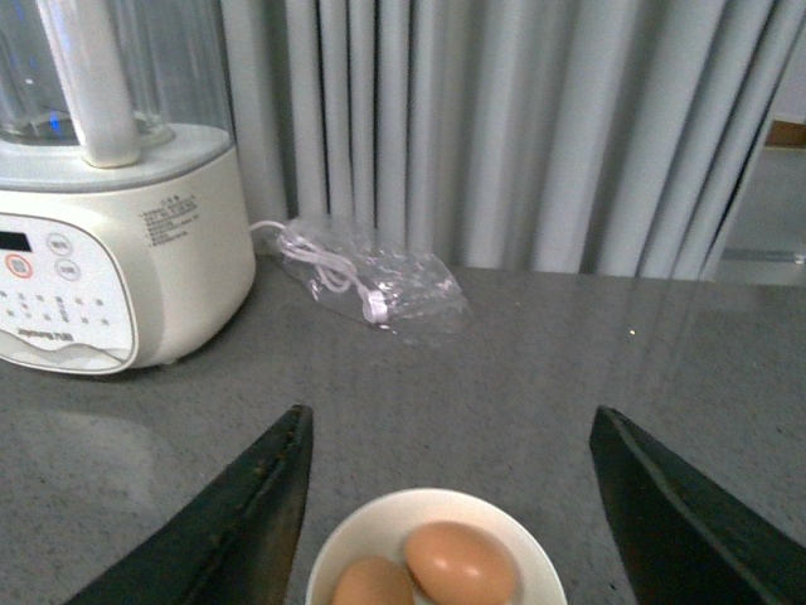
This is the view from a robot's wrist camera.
The in-plane displacement between the gripper axis and the egg seen at (x=460, y=566) amounts to 2.0 centimetres to the right and 16.5 centimetres down.
The in-plane displacement between the gripper axis and the white bowl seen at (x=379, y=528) amounts to 2.1 centimetres to the left and 16.7 centimetres down.
